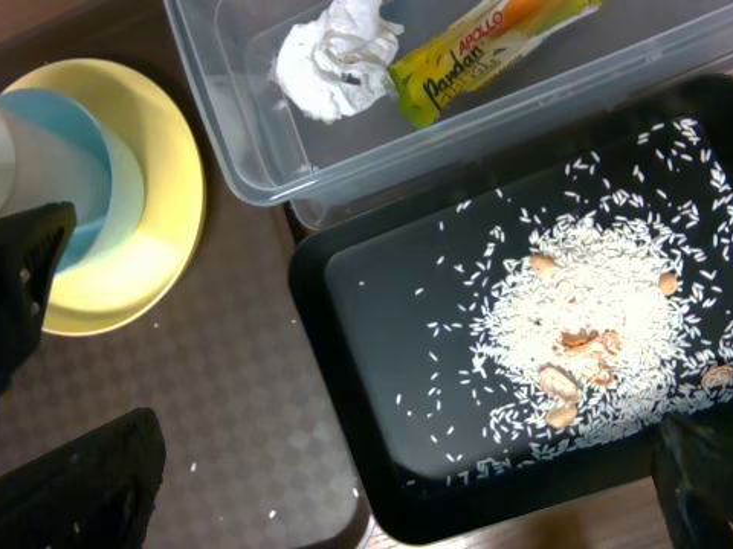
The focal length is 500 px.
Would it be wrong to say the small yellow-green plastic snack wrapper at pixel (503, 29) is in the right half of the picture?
No
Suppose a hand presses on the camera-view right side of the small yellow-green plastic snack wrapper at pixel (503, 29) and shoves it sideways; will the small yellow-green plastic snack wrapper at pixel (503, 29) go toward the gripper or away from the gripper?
Toward the gripper
